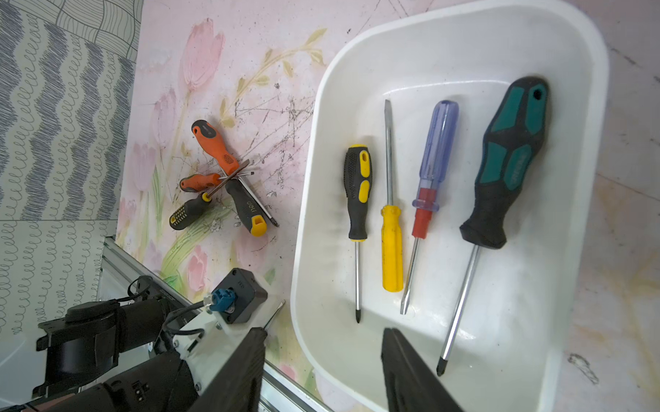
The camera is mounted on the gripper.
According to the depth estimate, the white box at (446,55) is 7.3 inches from the camera.
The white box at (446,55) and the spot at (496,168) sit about 3.4 inches from each other.
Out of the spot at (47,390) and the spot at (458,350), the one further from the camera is the spot at (47,390).
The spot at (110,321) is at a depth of 12.5 inches.
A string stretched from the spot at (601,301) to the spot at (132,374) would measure 13.1 inches.
